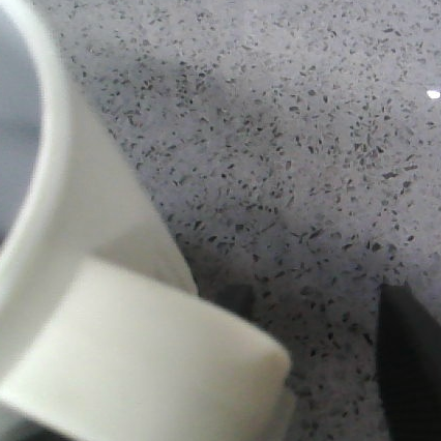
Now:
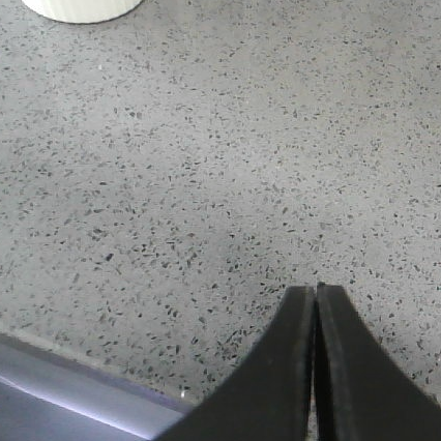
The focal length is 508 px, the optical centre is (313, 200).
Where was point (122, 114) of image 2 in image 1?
out of view
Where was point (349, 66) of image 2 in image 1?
out of view
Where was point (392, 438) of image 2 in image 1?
on the gripper
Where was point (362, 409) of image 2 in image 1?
on the gripper
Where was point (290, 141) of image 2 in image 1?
out of view
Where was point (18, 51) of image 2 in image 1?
out of view
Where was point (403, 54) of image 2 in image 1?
out of view
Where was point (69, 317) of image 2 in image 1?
out of view
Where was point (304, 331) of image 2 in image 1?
on the gripper
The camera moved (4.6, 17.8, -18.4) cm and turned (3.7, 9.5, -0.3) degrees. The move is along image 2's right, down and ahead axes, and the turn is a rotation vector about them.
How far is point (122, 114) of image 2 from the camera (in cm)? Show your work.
In image 1: out of view, so can't triangulate
Estimated depth ~ 26.5 cm
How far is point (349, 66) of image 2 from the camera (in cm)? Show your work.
In image 1: out of view, so can't triangulate
Estimated depth ~ 30.5 cm
